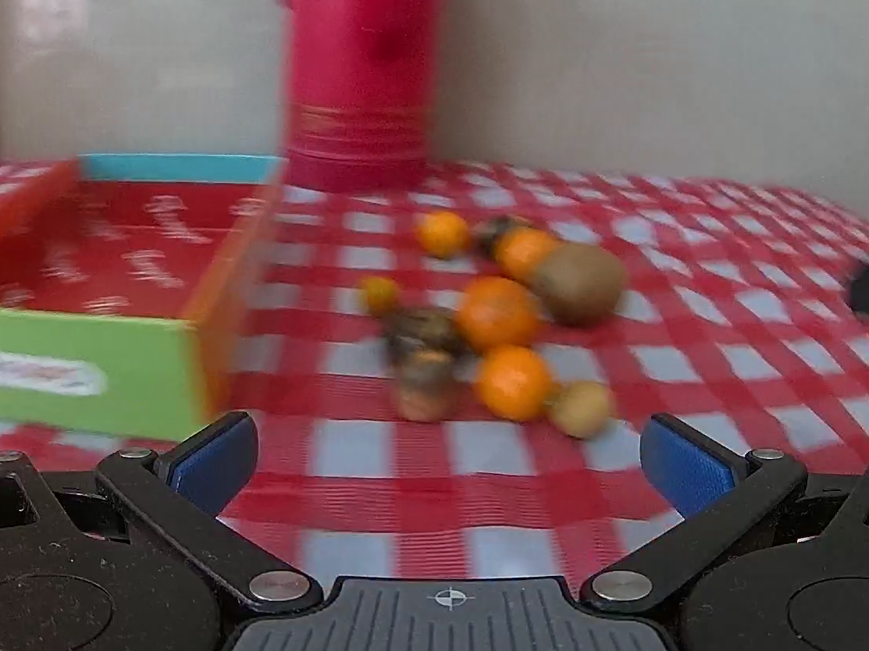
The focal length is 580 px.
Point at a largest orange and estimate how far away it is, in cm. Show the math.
Position in the image: (496, 314)
Edges: (457, 320), (536, 304)
Apparent size = √((536 - 457)² + (320 - 304)²) = 81 px
Physical size ≈ 4.0 cm
Distance from the camera = focal length · physical size / apparent size = 580 · 4.0 / 81 = 28.6 cm
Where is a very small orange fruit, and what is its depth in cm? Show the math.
Position in the image: (514, 380)
Edges: (479, 371), (549, 394)
Apparent size = √((549 - 479)² + (394 - 371)²) = 74 px
Physical size ≈ 3.3 cm
Distance from the camera = focal length · physical size / apparent size = 580 · 3.3 / 74 = 25.9 cm
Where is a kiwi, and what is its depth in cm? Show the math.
Position in the image: (578, 282)
Edges: (550, 252), (611, 313)
Apparent size = √((611 - 550)² + (313 - 252)²) = 86 px
Physical size ≈ 5.0 cm
Distance from the camera = focal length · physical size / apparent size = 580 · 5.0 / 86 = 33.7 cm
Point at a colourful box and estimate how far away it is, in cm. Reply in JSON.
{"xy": [58, 331], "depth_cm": 18.2}
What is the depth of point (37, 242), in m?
0.32
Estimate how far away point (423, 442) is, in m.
0.23
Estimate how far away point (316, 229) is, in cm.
44.1
